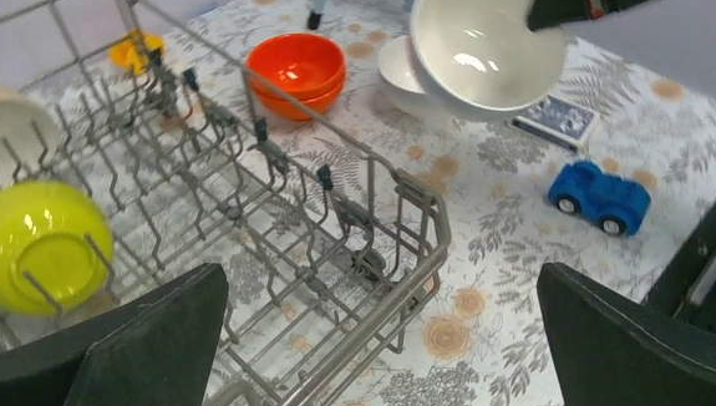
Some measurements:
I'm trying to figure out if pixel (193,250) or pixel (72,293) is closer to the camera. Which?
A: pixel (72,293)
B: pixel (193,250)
A
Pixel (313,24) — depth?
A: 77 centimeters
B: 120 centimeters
A
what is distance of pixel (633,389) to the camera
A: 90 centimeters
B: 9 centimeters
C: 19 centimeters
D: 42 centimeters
B
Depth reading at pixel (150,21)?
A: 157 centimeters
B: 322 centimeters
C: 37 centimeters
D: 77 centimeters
D
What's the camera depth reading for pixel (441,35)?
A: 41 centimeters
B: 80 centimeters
A
